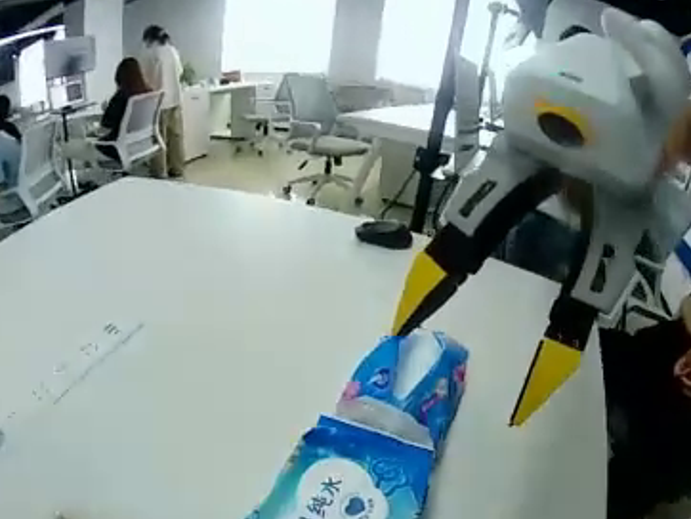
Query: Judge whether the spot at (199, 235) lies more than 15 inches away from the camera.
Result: yep
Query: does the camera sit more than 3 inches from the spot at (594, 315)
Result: yep
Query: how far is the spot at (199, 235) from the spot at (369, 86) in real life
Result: approx. 144.4 inches
